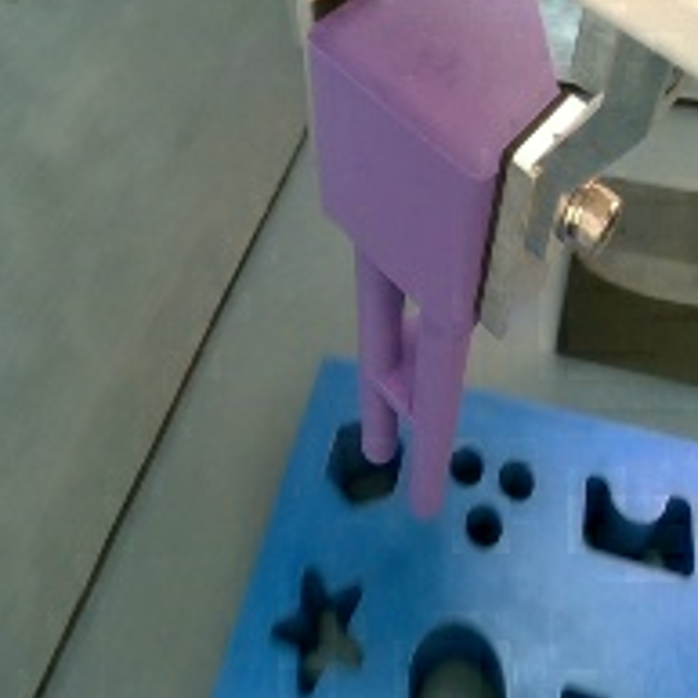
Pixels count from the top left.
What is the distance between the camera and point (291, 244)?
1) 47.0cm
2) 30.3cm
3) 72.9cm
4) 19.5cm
1) 47.0cm

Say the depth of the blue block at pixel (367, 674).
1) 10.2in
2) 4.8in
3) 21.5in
1) 10.2in

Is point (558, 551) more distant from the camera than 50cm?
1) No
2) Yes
1) No

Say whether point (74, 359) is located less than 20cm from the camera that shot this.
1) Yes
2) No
2) No

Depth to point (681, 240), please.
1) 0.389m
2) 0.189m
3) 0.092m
1) 0.389m

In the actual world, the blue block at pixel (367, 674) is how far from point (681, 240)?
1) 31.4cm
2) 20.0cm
1) 31.4cm

